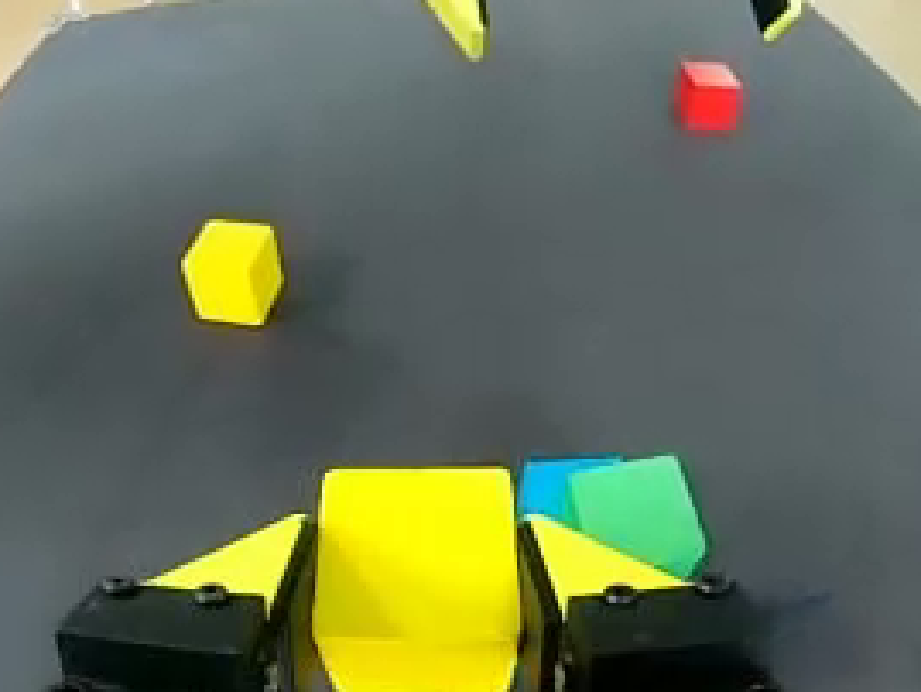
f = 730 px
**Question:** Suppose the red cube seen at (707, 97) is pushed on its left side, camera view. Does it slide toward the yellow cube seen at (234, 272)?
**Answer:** No

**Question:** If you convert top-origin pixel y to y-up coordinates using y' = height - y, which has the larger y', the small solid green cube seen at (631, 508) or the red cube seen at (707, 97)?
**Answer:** The red cube

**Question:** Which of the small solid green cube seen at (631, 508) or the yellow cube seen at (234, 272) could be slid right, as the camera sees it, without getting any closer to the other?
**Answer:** The small solid green cube

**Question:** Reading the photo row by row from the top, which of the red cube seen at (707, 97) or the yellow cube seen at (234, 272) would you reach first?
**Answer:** The red cube

